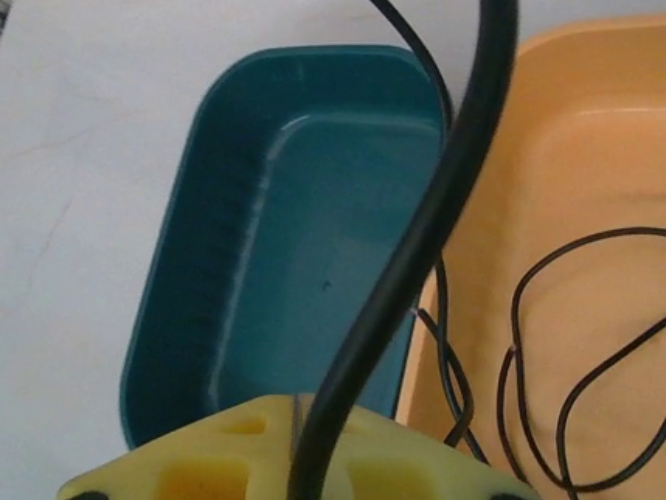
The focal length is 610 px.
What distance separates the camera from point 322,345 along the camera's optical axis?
35.6 cm

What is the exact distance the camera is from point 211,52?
45.5 centimetres

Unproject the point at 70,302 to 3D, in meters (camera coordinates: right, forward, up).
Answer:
(-0.211, 0.480, -0.042)

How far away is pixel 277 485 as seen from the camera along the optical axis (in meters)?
0.07

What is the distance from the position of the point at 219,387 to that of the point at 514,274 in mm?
193

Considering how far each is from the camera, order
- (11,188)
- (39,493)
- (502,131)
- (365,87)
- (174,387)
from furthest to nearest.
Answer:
(11,188), (39,493), (174,387), (365,87), (502,131)

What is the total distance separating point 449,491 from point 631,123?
0.27 metres

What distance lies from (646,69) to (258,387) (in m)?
0.26

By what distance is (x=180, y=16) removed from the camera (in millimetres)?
481

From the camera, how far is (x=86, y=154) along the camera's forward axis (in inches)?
20.02

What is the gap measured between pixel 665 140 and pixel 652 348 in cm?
9.4

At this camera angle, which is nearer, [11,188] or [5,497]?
[5,497]

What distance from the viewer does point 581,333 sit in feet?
0.95

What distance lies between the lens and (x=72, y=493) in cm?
6.5

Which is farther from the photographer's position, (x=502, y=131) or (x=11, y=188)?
(x=11, y=188)

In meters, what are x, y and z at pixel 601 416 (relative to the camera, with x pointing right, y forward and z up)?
(0.117, 0.280, -0.072)

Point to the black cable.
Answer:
(464, 146)

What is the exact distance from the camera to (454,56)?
352mm
